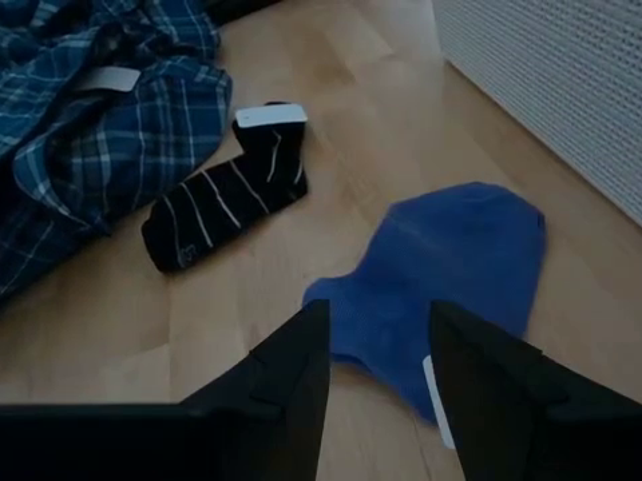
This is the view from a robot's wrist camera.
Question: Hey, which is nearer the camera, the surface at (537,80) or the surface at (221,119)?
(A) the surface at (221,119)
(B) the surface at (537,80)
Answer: B

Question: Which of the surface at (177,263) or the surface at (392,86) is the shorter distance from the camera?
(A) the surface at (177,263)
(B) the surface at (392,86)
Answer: A

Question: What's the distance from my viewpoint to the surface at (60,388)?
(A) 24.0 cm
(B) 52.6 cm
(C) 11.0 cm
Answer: A

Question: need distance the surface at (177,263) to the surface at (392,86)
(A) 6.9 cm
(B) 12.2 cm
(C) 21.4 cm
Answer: C

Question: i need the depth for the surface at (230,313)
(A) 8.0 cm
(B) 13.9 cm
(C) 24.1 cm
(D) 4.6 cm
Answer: C

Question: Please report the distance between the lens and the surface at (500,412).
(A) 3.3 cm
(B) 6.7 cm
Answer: B

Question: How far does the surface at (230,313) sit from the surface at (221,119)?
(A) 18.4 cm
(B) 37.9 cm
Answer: A

